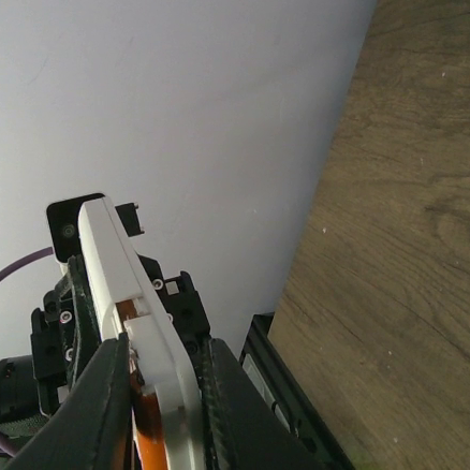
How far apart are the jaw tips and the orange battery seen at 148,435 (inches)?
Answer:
approximately 0.6 in
